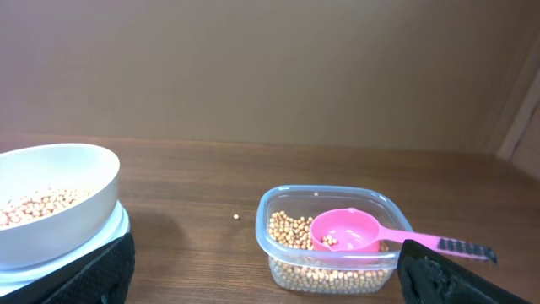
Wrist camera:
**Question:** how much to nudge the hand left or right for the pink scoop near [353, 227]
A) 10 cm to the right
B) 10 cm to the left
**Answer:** A

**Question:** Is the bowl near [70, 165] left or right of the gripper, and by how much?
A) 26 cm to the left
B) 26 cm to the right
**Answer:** A

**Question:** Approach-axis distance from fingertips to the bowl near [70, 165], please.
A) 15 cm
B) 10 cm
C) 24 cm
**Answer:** C

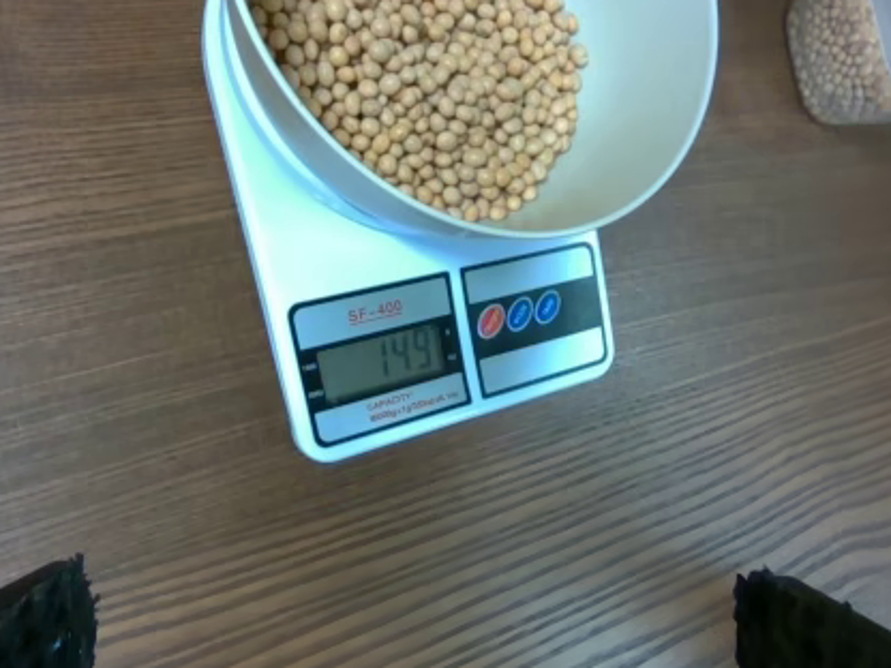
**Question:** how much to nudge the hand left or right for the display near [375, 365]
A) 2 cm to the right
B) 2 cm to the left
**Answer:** B

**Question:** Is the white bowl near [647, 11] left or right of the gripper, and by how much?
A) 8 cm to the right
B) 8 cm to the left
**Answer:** A

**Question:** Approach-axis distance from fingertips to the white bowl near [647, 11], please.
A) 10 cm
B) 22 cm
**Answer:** B

